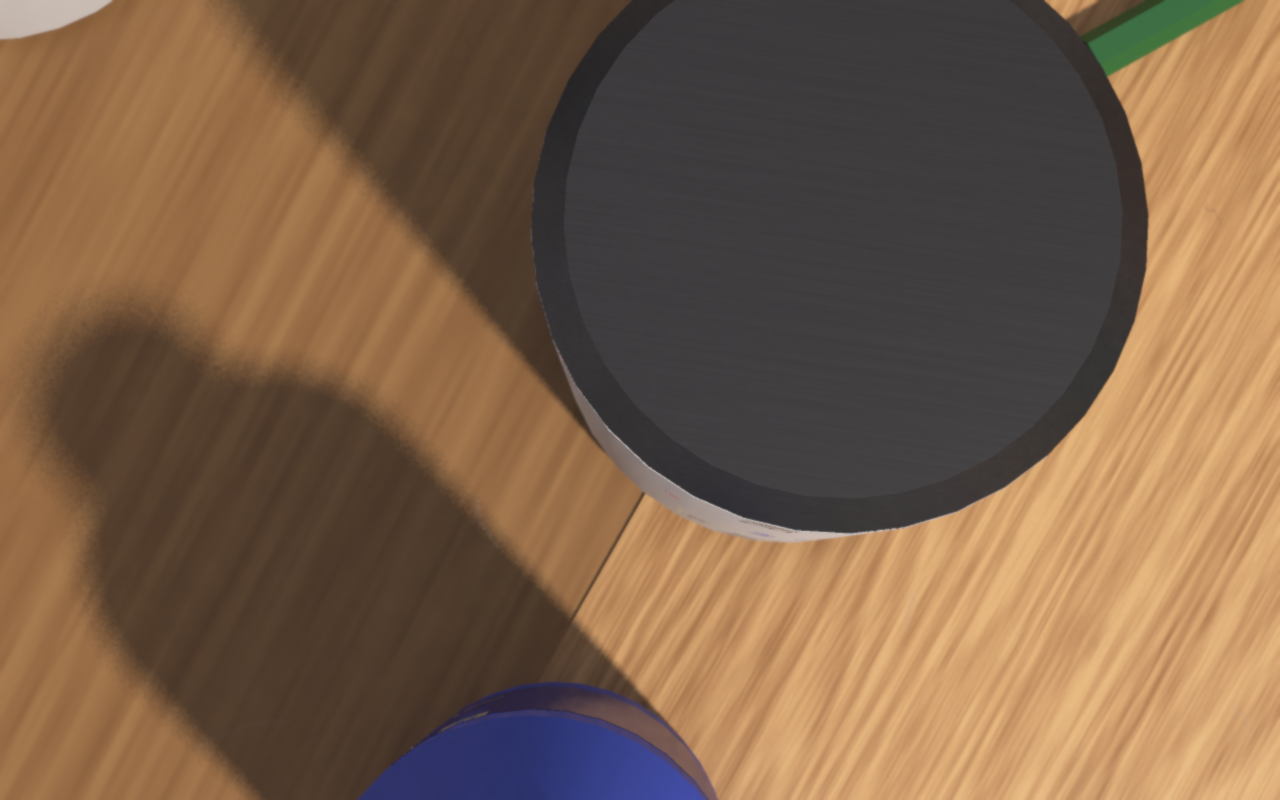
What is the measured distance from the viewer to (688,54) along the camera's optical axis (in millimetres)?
267

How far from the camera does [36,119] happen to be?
378mm

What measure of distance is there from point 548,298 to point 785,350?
0.029 meters

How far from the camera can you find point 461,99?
37.8 centimetres

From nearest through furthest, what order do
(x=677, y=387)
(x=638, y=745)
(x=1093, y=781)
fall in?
1. (x=677, y=387)
2. (x=638, y=745)
3. (x=1093, y=781)

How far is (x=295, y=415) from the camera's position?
1.229 feet

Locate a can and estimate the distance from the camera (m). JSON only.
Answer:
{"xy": [836, 253], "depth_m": 0.265}

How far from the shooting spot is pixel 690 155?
0.266 meters

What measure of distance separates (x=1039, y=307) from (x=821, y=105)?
35 mm

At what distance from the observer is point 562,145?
0.877ft

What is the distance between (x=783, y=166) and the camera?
0.872 feet

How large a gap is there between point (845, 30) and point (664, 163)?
0.088 feet

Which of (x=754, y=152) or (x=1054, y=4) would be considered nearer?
(x=754, y=152)

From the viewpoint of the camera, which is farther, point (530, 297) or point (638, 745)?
point (530, 297)

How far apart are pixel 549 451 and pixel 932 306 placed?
0.122 m

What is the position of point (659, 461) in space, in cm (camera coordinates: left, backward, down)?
(-0.2, -26.6, 0.7)

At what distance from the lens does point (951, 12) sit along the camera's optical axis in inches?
10.51

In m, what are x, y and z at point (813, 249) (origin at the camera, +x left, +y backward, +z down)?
(-0.020, -0.265, -0.018)
